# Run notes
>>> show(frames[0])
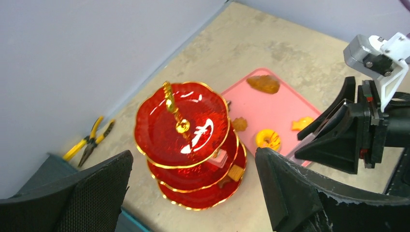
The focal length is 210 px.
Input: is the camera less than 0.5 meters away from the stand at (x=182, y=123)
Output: Yes.
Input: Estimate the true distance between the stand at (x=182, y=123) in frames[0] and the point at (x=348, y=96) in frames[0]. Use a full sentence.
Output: The distance separating the stand at (x=182, y=123) in frames[0] and the point at (x=348, y=96) in frames[0] is roughly 0.247 meters.
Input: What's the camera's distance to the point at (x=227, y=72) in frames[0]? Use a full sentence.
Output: The estimated depth of the point at (x=227, y=72) in frames[0] from the camera is 0.678 meters.
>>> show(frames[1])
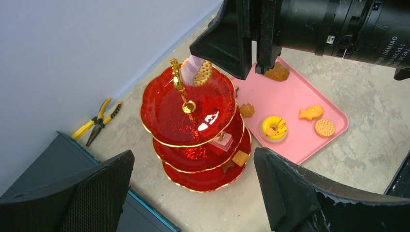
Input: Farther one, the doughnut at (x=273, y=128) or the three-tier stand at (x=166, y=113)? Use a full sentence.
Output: From the camera's viewpoint, the farther of the doughnut at (x=273, y=128) and the three-tier stand at (x=166, y=113) is the doughnut.
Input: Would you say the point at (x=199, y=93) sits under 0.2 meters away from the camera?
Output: No.
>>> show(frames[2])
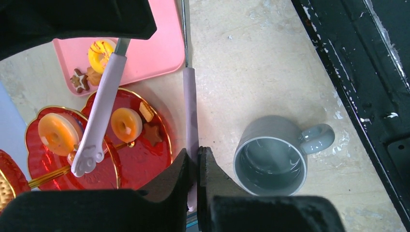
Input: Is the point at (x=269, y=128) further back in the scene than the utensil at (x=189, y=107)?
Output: Yes.
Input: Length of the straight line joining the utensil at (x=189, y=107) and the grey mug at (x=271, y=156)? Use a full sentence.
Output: Going straight from the utensil at (x=189, y=107) to the grey mug at (x=271, y=156) covers 0.244 meters.
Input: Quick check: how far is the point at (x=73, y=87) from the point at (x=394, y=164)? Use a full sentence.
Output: The 3D distance between the point at (x=73, y=87) and the point at (x=394, y=164) comes to 0.603 meters.
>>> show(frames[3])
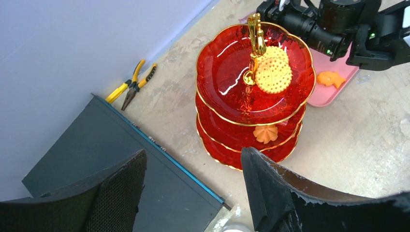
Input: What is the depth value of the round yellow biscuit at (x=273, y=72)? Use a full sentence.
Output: The distance from the camera to the round yellow biscuit at (x=273, y=72) is 0.272 meters.
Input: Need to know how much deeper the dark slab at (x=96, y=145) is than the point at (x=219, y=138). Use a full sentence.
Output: The camera's distance to the dark slab at (x=96, y=145) is greater than its distance to the point at (x=219, y=138) by 0.162 meters.
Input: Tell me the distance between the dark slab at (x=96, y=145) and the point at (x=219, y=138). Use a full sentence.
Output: The estimated distance from the point at (x=219, y=138) to the dark slab at (x=96, y=145) is 0.343 meters.
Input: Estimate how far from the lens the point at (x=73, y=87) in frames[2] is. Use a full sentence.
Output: The point at (x=73, y=87) in frames[2] has a depth from the camera of 0.465 meters.
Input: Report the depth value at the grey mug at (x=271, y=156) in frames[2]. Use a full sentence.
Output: The estimated depth of the grey mug at (x=271, y=156) in frames[2] from the camera is 0.339 meters.
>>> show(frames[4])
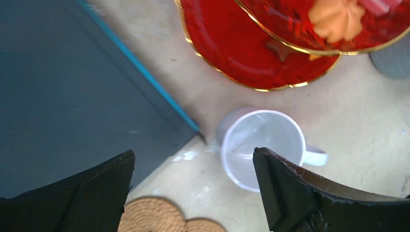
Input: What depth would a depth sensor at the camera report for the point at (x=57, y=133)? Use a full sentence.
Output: Seen from the camera, the point at (x=57, y=133) lies at a depth of 0.238 meters.
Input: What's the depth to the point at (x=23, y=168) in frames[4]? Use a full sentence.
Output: The z-distance from the camera to the point at (x=23, y=168) in frames[4] is 0.240 meters.
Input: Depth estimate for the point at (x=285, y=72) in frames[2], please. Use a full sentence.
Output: The distance between the lens and the point at (x=285, y=72) in frames[2] is 0.309 meters.
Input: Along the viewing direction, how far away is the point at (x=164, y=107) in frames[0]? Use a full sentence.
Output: Measured from the camera, the point at (x=164, y=107) in frames[0] is 0.367 meters away.
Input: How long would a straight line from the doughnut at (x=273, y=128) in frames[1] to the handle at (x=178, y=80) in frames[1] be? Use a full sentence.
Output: A string stretched from the doughnut at (x=273, y=128) in frames[1] to the handle at (x=178, y=80) in frames[1] would measure 0.345 meters.
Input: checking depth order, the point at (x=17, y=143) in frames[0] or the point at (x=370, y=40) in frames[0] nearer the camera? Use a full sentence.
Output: Out of the point at (x=17, y=143) in frames[0] and the point at (x=370, y=40) in frames[0], closest to the camera is the point at (x=370, y=40) in frames[0].
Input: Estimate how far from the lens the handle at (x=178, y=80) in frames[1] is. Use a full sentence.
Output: The handle at (x=178, y=80) in frames[1] appears at a camera distance of 0.264 meters.
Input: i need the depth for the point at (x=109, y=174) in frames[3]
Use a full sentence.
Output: The point at (x=109, y=174) in frames[3] lies at roughly 0.094 meters from the camera.
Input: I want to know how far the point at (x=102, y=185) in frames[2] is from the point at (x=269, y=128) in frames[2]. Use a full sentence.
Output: Measured in 3D, the distance from the point at (x=102, y=185) in frames[2] to the point at (x=269, y=128) in frames[2] is 0.282 meters.
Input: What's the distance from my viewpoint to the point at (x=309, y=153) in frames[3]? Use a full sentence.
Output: The camera is separated from the point at (x=309, y=153) in frames[3] by 0.461 meters.
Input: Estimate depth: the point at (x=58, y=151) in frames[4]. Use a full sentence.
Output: The point at (x=58, y=151) in frames[4] sits 0.241 meters from the camera.
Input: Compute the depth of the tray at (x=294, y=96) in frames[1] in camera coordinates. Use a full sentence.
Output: In camera coordinates, the tray at (x=294, y=96) in frames[1] has a depth of 0.576 meters.
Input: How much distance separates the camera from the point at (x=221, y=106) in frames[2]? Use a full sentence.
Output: The point at (x=221, y=106) in frames[2] is at a depth of 0.356 meters.
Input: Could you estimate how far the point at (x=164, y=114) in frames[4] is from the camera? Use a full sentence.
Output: Looking through the camera, the point at (x=164, y=114) in frames[4] is about 0.244 meters away.
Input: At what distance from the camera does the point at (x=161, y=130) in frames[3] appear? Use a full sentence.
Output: From where the picture was taken, the point at (x=161, y=130) in frames[3] is about 0.545 meters away.
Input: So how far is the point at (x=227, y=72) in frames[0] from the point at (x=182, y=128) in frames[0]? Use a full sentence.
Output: As the crow flies, the point at (x=227, y=72) in frames[0] to the point at (x=182, y=128) in frames[0] is 0.381 meters.
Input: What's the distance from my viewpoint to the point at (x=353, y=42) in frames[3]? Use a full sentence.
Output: The z-distance from the camera to the point at (x=353, y=42) in frames[3] is 0.315 meters.
